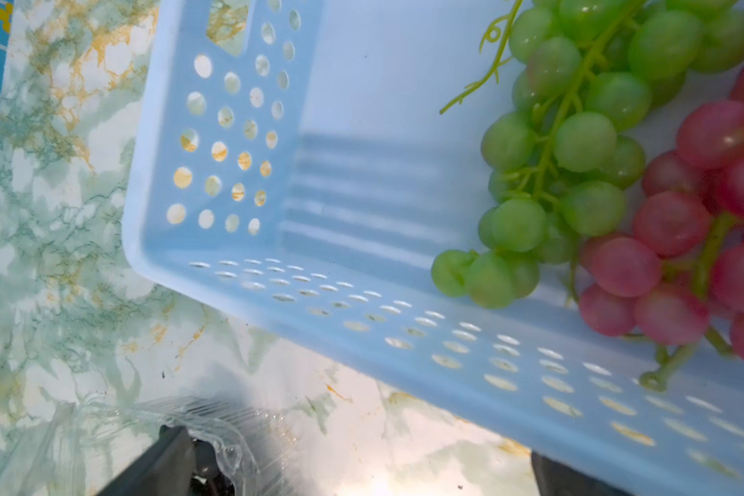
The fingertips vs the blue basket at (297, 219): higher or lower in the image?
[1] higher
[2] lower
[2]
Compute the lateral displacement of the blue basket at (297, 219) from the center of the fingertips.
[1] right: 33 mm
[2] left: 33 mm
[2]
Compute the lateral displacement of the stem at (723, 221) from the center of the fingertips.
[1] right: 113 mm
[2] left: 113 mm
[1]
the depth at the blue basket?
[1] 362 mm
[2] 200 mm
[2]
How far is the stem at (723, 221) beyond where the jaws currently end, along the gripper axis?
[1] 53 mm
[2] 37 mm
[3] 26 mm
[2]
